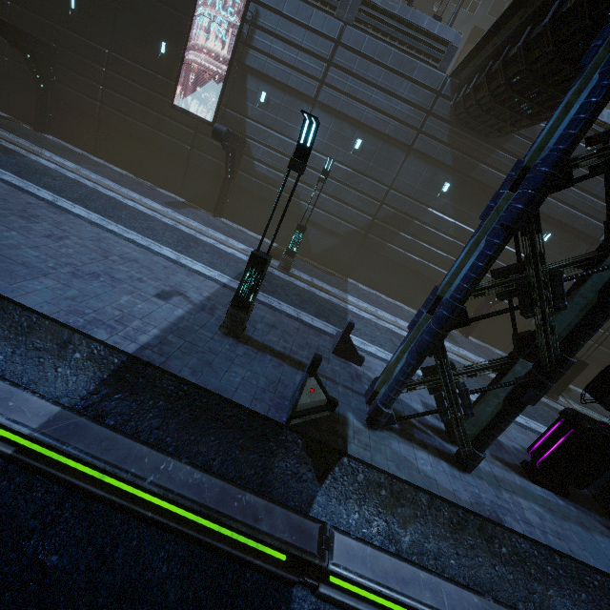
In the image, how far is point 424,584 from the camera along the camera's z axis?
17.0 feet

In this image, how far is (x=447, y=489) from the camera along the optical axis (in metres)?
6.89

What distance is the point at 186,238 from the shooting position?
13.7 m

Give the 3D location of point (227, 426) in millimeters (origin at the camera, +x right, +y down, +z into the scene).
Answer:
(-1634, 2556, 6414)

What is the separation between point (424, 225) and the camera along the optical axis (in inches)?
727

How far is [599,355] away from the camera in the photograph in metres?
19.7

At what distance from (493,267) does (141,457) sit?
20.3 meters

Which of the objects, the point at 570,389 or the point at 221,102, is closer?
the point at 221,102

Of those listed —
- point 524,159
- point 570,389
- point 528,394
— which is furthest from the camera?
point 570,389

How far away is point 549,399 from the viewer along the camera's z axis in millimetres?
15914

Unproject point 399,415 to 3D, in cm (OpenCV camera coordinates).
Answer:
(270, 314, 869)

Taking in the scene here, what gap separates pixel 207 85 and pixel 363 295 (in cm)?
1515

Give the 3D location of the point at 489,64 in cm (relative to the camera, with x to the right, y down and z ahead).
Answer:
(713, -931, 1180)

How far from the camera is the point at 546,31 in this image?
8.22 m

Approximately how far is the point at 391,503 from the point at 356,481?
87 centimetres

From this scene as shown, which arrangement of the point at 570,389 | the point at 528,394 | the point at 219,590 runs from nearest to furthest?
the point at 219,590
the point at 528,394
the point at 570,389

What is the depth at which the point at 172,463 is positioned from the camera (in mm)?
5156

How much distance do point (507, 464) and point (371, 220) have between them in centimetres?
1405

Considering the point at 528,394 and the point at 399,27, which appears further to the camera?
the point at 399,27

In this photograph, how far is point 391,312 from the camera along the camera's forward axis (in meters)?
17.5

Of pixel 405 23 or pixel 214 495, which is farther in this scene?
pixel 405 23

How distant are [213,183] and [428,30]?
14168 millimetres

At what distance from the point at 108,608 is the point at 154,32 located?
23874 millimetres
